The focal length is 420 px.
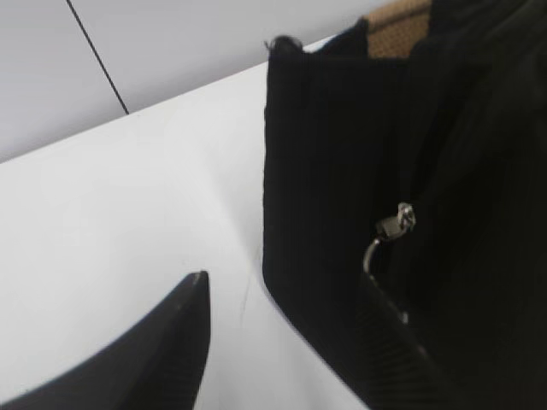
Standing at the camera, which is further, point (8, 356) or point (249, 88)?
point (249, 88)

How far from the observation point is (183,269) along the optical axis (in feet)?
0.96

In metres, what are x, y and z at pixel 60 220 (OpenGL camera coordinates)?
(-0.168, -0.024, -0.334)

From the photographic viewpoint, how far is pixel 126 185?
34.9cm

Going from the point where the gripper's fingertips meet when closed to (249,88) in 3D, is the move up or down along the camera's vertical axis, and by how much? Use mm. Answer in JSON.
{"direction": "up", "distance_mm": 132}

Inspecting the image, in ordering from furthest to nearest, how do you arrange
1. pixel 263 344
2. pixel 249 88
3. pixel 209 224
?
1. pixel 249 88
2. pixel 209 224
3. pixel 263 344

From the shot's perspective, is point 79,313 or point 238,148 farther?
point 238,148

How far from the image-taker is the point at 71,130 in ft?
1.38

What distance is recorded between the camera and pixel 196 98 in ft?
1.34

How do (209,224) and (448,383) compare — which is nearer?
(448,383)

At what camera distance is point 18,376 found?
0.26 meters

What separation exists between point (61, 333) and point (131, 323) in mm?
46

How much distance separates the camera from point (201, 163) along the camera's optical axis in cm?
35.4

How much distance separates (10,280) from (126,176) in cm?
11.2

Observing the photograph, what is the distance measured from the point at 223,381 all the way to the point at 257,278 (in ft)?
0.21

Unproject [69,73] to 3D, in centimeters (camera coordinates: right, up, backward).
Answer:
(-18.4, 10.6, -38.3)

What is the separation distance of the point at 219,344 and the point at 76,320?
99mm

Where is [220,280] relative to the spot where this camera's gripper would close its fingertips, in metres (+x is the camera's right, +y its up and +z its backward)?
(-0.038, -0.029, -0.163)

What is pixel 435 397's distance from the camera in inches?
2.57

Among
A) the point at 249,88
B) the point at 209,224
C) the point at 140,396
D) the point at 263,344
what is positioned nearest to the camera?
the point at 140,396

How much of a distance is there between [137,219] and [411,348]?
0.28 metres

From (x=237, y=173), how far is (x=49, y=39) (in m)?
0.20

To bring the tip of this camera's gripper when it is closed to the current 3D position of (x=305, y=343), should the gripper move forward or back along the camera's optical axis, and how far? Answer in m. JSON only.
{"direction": "forward", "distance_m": 0.131}

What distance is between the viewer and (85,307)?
284mm

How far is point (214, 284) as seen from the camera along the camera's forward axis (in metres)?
0.28

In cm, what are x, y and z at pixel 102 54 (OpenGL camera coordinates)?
(-15.6, 12.5, -38.6)

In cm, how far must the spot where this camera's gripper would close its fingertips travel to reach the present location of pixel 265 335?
14.8
